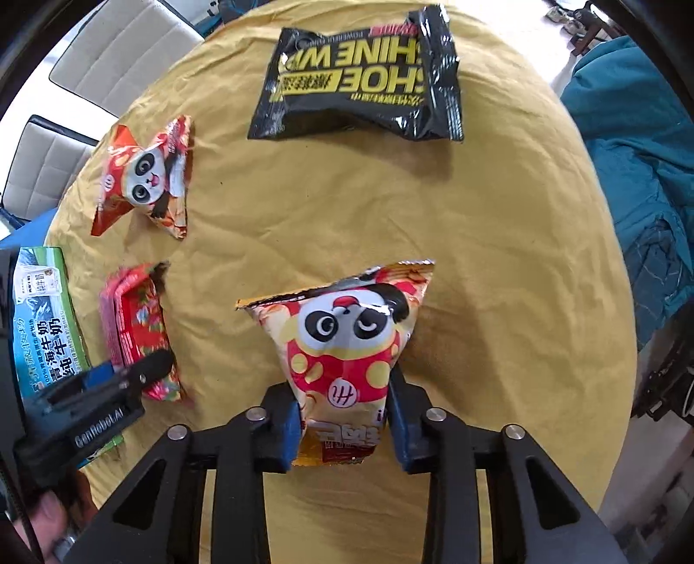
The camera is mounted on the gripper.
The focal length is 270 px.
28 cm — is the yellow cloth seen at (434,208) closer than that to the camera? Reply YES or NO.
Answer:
YES.
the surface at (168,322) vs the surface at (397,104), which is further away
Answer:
surface at (168,322)
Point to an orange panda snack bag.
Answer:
(145,177)
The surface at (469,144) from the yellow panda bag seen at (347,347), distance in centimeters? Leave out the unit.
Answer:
12.0
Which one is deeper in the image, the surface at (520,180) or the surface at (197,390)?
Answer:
surface at (197,390)
